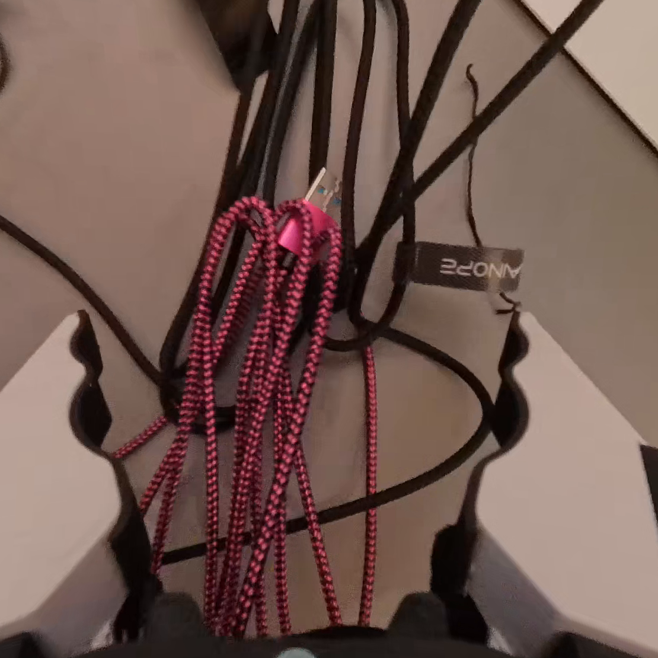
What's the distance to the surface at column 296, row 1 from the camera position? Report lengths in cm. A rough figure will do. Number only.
17
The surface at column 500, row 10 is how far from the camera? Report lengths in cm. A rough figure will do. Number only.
18
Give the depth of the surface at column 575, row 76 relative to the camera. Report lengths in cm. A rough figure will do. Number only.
18
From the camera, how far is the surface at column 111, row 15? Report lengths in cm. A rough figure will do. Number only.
17
